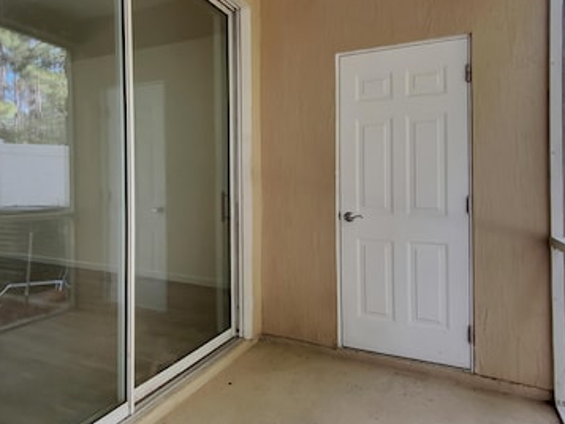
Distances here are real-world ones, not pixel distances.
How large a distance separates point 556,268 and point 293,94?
1859mm

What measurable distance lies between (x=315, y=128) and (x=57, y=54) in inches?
73.8

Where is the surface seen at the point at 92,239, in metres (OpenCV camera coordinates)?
(-0.86, 0.12, 1.79)

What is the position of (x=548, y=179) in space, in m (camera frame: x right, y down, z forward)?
(1.41, -0.19, 2.62)

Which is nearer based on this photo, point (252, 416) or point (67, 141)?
point (67, 141)

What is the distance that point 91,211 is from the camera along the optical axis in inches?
69.9

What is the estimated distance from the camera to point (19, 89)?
4.55ft

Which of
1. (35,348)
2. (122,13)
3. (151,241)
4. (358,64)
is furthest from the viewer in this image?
(358,64)

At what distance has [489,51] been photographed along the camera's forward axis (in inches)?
106

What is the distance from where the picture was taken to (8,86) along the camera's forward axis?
135cm

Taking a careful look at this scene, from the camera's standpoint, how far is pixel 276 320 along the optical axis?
3.25 m

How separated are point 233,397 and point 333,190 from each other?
1484 mm

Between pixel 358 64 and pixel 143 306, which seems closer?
pixel 143 306

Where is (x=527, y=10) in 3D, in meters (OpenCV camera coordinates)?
(1.33, -1.14, 2.62)

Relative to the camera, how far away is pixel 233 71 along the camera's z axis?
3.01 m

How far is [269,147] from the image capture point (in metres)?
3.19

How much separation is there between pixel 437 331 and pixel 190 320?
1.53 metres

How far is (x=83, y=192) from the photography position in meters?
1.72

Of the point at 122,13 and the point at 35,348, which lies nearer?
the point at 35,348

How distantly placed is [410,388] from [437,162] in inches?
53.1

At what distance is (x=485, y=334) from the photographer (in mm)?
2781

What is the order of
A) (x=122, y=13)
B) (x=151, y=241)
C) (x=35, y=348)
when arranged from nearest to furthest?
1. (x=35, y=348)
2. (x=122, y=13)
3. (x=151, y=241)

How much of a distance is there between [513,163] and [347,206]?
0.95 meters
